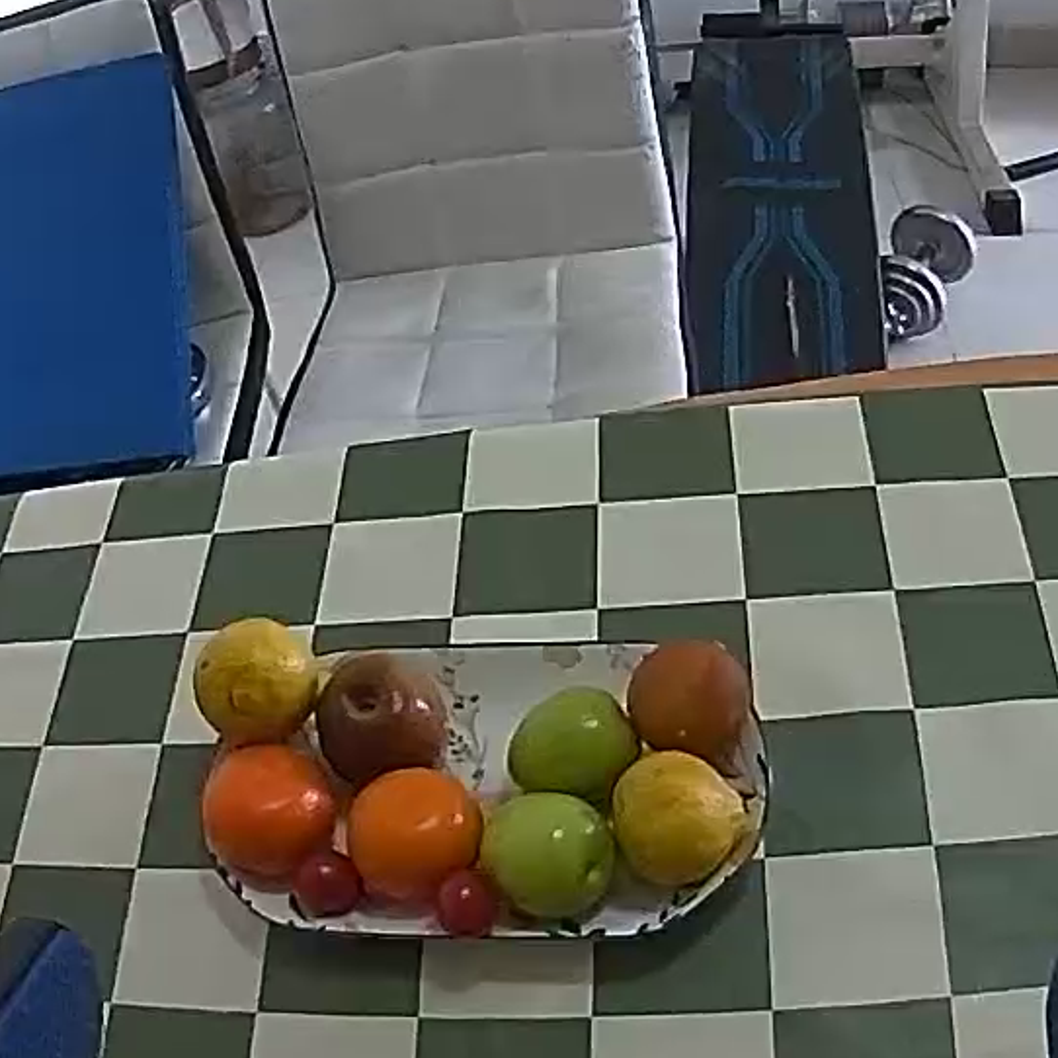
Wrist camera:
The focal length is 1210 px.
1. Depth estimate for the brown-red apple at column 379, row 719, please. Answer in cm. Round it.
Depth: 55 cm.
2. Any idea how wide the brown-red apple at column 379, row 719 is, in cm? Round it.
roughly 6 cm
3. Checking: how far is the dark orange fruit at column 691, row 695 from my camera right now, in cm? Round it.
The dark orange fruit at column 691, row 695 sits about 52 cm away.
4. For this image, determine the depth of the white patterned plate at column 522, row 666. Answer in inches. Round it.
24 in, roughly.
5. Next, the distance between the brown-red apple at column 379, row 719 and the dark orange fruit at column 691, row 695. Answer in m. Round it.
Best guess: 0.14 m.
